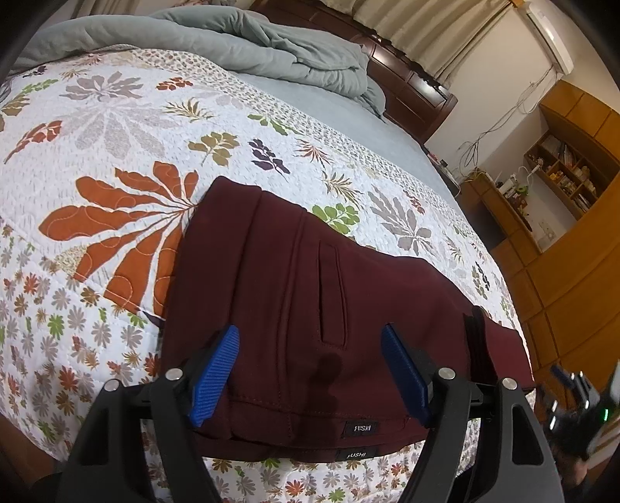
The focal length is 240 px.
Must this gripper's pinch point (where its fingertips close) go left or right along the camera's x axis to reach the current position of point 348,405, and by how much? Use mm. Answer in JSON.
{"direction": "right", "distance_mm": 24}

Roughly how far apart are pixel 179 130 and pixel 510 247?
216.2 cm

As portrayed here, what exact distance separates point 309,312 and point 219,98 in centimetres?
43.3

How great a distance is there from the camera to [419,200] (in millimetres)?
561

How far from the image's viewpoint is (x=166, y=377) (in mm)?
63

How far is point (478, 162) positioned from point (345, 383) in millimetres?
2678

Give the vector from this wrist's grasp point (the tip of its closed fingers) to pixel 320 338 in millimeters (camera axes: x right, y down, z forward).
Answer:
(7, 12, 10)

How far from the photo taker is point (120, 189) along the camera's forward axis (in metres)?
0.14

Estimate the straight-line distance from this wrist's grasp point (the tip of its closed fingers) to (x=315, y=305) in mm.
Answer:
25

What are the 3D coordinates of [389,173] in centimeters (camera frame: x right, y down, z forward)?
(22.0, -24.5, 58.8)

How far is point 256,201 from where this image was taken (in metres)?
0.18

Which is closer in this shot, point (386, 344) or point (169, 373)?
point (169, 373)

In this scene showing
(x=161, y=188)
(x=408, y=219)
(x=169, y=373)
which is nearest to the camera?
(x=169, y=373)

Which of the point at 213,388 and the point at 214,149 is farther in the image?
the point at 214,149

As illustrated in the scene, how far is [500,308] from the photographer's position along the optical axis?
1.541ft

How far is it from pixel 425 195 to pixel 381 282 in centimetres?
55.3

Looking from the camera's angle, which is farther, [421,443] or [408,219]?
[408,219]

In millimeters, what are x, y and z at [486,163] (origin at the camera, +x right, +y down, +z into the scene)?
(1871, -1049, 1816)

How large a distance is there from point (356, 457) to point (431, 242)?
412mm

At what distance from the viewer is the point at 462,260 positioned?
47.5cm

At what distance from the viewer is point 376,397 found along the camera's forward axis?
5.30 inches

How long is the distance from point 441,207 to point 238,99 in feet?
2.16

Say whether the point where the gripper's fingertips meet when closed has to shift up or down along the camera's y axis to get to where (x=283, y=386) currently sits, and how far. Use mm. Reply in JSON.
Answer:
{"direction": "down", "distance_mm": 31}

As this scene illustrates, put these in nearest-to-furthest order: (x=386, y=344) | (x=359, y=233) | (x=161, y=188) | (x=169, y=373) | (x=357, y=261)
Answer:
1. (x=169, y=373)
2. (x=386, y=344)
3. (x=161, y=188)
4. (x=357, y=261)
5. (x=359, y=233)

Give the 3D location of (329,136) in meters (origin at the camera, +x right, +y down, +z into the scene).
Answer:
(0.053, -0.327, 0.546)

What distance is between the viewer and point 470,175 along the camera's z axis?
6.393 feet

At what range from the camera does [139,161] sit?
0.541 feet
